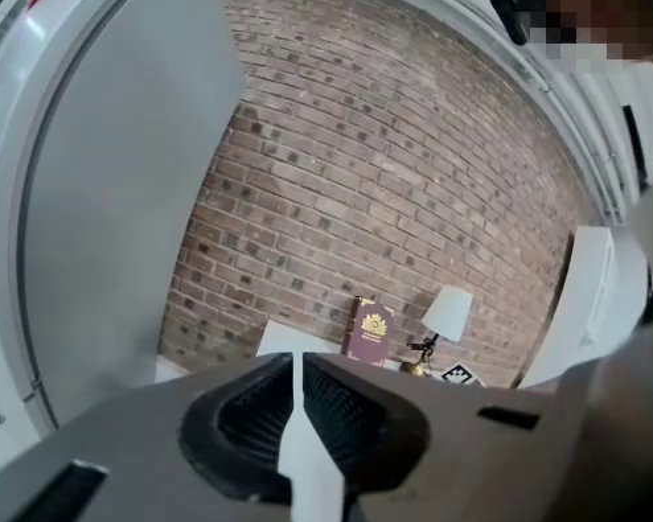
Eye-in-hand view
### Between point x=476, y=234 and point x=339, y=115, what's closest to the camera?
Point x=339, y=115.

### I'd like the distance from the camera to point x=233, y=177.
603 millimeters.

### Say whether point x=406, y=348 is located less than 500 millimeters from the camera that shot this. (Y/N)
N.

### Point x=226, y=370 nearer to the lens than point x=165, y=271? (Y/N)
Y.

### From this vantage point, how far off is point x=419, y=111?
672 millimeters.

